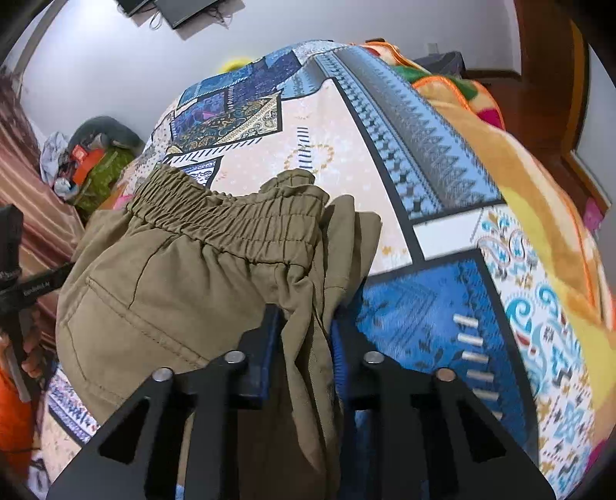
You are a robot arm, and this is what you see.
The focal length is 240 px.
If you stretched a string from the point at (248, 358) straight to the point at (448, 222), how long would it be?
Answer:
The distance separating the point at (248, 358) and the point at (448, 222) is roughly 5.4 inches.
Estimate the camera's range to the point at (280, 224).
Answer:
From the viewpoint of this photo, the point at (280, 224) is 5.9 inches away.
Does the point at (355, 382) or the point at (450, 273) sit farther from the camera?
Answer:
Between the point at (355, 382) and the point at (450, 273), the one lying at greater depth is the point at (450, 273).
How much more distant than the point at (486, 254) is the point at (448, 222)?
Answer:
From the camera, the point at (448, 222) is more distant than the point at (486, 254) by 0.9 inches.
